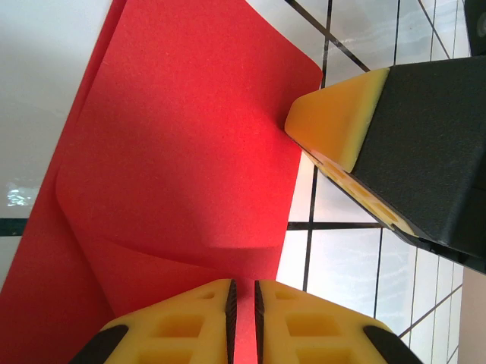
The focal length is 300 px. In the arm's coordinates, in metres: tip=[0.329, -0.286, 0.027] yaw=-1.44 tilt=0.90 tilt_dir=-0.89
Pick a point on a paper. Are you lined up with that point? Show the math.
Paper: at (182, 151)
Spot straight below the gripper: (213, 280)
Gap right in the image ≈ -0.011 m
Gap up in the image ≈ 0.044 m
Image right, in the arm's axes = (cos(yaw), sin(yaw)) = (cos(-1.44), sin(-1.44)) = (0.130, -0.991)
Image up, in the arm's axes = (-sin(yaw), cos(yaw)) = (0.991, 0.130)
Move = gap right * image right + gap up * image up = -0.011 * (0.130, -0.991) + 0.044 * (0.991, 0.130) = (0.042, 0.017) m
Target = tip + move = (0.329, -0.286) + (0.042, 0.017) = (0.371, -0.269) m
Length of the move = sqrt(0.042^2 + 0.017^2) = 0.045 m
Lined up (within 0.02 m)? 0.045 >= 0.02, so no
